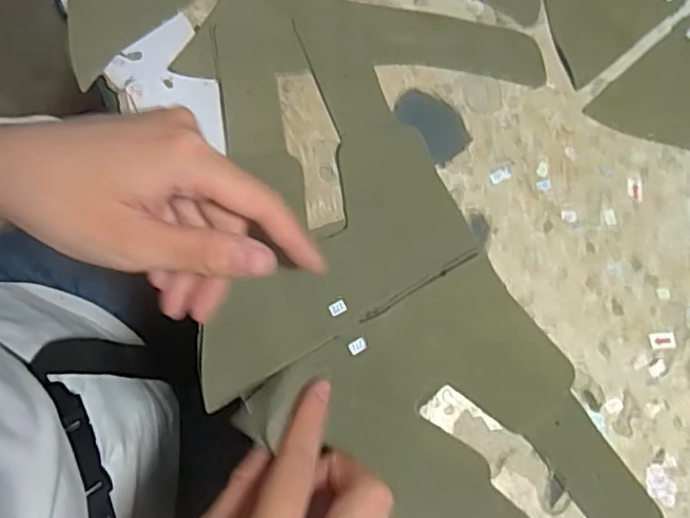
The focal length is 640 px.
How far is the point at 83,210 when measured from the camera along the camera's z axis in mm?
224

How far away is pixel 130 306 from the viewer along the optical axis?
0.496 meters

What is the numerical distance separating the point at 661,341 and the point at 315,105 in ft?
0.666

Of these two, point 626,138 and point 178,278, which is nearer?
point 178,278

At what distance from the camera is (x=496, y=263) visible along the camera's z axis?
32.5cm

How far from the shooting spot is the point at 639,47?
348 millimetres

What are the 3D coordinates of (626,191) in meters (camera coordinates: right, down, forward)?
(0.140, -0.036, 0.337)

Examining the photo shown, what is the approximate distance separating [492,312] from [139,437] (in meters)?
0.224

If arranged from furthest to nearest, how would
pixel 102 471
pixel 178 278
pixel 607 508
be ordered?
1. pixel 102 471
2. pixel 607 508
3. pixel 178 278

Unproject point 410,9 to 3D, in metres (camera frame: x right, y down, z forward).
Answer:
(0.035, -0.137, 0.339)

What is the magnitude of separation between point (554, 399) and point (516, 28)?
19.0 centimetres

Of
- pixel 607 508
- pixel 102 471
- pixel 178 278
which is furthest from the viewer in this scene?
pixel 102 471

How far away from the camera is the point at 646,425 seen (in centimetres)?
31.9

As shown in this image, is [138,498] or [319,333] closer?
[319,333]

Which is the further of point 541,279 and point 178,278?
point 541,279

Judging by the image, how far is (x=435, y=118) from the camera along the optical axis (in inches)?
13.09

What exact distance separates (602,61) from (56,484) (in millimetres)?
350

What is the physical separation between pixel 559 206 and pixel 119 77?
0.237 m

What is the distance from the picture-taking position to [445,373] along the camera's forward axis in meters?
0.311

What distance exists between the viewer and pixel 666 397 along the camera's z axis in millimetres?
322

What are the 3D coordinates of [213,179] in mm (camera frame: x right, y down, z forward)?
(-51, -31, 239)

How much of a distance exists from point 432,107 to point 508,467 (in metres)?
0.177

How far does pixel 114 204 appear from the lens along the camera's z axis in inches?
8.92
